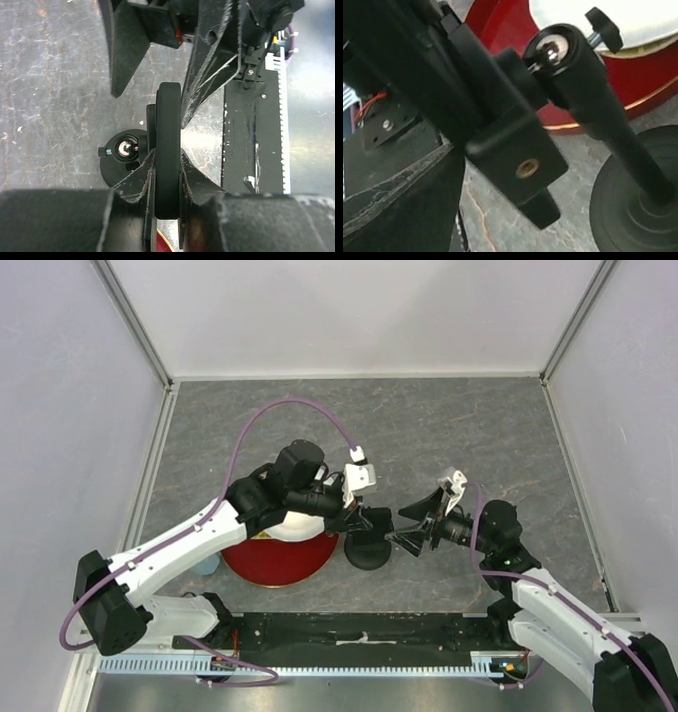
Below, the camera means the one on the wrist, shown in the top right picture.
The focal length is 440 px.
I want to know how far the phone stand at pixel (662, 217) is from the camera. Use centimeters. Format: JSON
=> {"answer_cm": 27.4}
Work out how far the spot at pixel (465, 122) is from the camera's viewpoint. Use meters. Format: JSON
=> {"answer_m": 0.137}
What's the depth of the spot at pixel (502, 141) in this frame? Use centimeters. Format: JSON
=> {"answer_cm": 13.7}
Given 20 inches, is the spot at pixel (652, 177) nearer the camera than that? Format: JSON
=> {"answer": true}
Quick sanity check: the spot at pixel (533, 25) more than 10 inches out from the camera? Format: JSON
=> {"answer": true}
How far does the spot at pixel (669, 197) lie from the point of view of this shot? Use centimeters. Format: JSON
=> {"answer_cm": 27.0}
